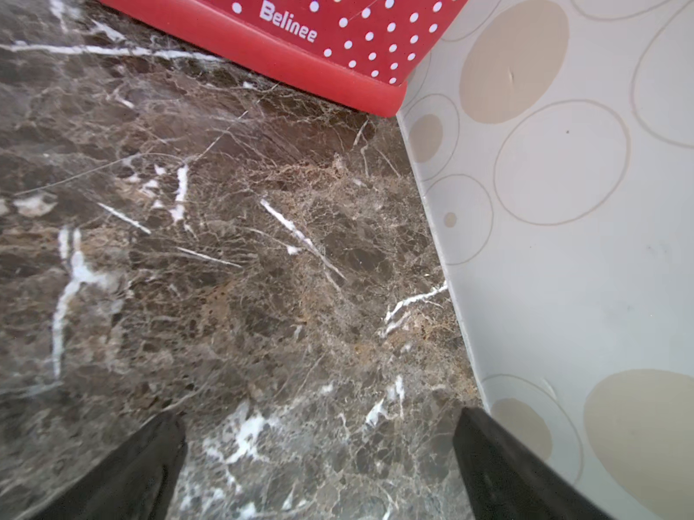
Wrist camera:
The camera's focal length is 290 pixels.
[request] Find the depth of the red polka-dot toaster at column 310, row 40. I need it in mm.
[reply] The red polka-dot toaster at column 310, row 40 sits about 223 mm away.
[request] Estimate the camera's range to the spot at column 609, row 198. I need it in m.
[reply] About 0.260 m.
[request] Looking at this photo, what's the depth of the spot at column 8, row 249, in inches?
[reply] 5.0 in from the camera.
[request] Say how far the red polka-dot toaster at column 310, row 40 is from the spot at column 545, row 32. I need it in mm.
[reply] I'd say 228 mm.
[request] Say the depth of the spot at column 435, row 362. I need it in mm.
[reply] I'd say 256 mm.
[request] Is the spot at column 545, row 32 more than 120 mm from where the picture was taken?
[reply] Yes
